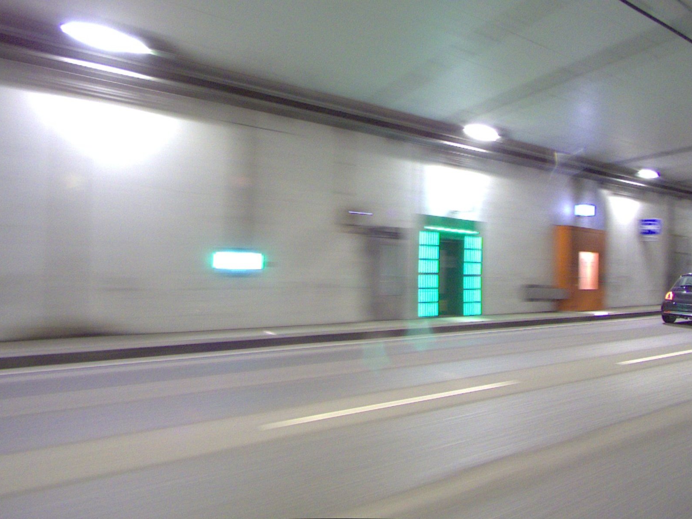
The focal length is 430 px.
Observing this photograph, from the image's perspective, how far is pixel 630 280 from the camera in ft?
54.0

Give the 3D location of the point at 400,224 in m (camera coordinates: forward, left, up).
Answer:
(10.77, -1.37, 0.84)

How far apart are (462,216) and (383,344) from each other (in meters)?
5.35

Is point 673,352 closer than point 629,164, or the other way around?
point 673,352

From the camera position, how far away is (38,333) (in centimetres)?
687

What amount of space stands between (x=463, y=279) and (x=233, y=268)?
6.47m

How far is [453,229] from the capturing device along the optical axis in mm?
11630

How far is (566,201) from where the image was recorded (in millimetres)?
14342

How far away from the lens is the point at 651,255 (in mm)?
17341

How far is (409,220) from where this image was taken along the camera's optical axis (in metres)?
10.9

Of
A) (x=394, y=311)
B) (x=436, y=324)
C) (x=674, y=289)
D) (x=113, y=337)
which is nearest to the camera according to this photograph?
(x=113, y=337)

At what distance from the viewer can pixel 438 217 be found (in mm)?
11430

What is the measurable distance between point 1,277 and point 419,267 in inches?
336

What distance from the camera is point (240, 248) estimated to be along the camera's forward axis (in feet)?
28.2

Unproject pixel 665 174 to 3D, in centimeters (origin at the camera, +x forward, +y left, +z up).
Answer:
(1647, -1229, 313)

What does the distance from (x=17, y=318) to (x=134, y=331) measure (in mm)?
1714

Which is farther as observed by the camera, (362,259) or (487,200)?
(487,200)

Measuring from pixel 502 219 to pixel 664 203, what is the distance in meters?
10.3

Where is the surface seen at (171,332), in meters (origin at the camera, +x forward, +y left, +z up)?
(7.94, 3.26, -1.31)

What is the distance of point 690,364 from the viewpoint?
6797 mm

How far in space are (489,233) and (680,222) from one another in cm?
1224

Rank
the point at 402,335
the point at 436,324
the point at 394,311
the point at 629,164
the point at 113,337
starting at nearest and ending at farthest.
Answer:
the point at 113,337, the point at 402,335, the point at 436,324, the point at 394,311, the point at 629,164

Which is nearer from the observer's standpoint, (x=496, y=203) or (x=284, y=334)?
(x=284, y=334)
